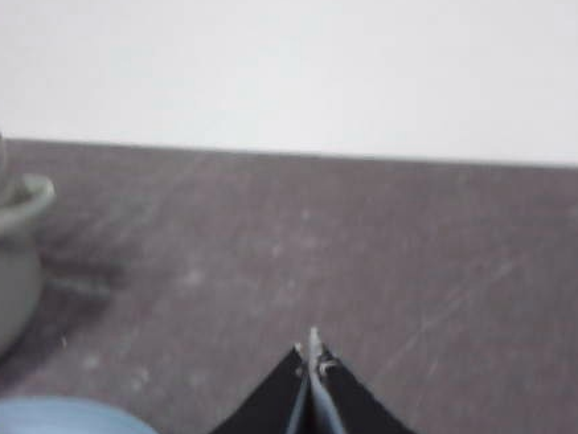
Report the depth value at the spot at (261, 301). Use inches. Leave out the unit.
19.1
Depth-wise, which is further back, the spot at (528, 376) or the spot at (427, 221)?
spot at (427, 221)
depth from camera for the spot at (189, 256)
Use inches. Leave out the unit.
21.8
is the spot at (68, 134) more distant from the lens than the spot at (549, 290)
Yep
please estimate depth for the spot at (380, 315)
Use inches. Leave out the unit.
18.2
Please estimate how far the spot at (549, 290) lies from the spot at (189, 256). Use inches. Leave out the unit.
12.5
